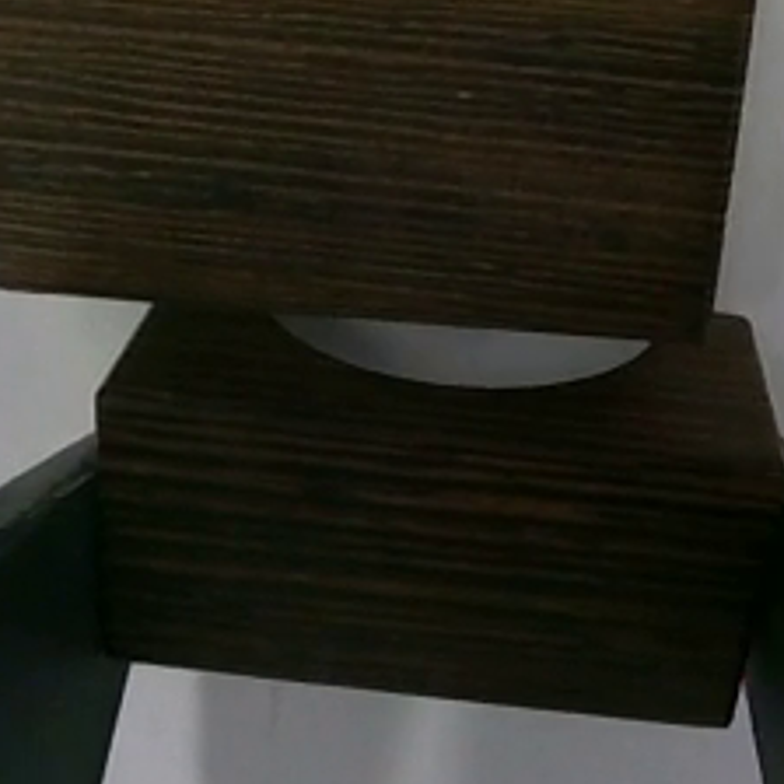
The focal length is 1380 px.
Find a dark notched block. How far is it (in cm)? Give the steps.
Pixel: (428, 523)
Edges: (101, 511), (776, 524)
Size in the image = √((776 - 101)² + (524 - 511)²) = 675 px
True size ≈ 6.0 cm
Depth = focal length × true size / size in the image = 1380 × 6.0 / 675 = 12.3 cm
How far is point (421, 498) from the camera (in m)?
0.120
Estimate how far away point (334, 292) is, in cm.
11.0
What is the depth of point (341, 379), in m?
0.128
